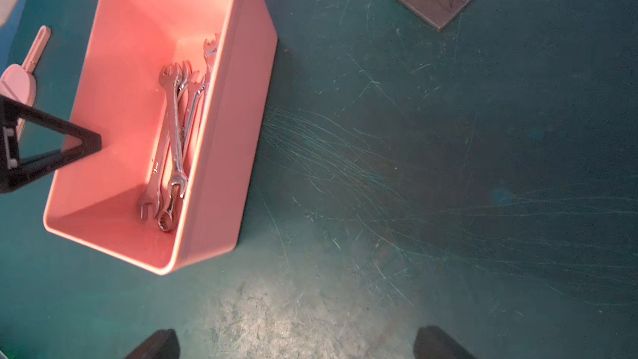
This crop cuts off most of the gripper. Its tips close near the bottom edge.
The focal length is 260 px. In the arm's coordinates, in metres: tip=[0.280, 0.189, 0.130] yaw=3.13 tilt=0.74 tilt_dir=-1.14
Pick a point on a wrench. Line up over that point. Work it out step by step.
Wrench: pixel (170, 75)
Spot straight below the gripper: (346, 303)
Offset right in the image ≈ -0.185 m
Offset up in the image ≈ 0.220 m
Image right, in the arm's axes = (cos(yaw), sin(yaw)) = (cos(3.13), sin(3.13)) = (-1.000, 0.012)
Image up, in the arm's axes = (-sin(yaw), cos(yaw)) = (-0.012, -1.000)
Move = offset right × image right + offset up × image up = -0.185 × (-1.000, 0.012) + 0.220 × (-0.012, -1.000) = (0.182, -0.222) m
Goal = tip + move = (0.280, 0.189) + (0.182, -0.222) = (0.462, -0.033) m
Distance to move = √(0.182² + (-0.222)²) = 0.287 m
Lined up already (within 0.02 m)? 0.287 ≥ 0.02, so no
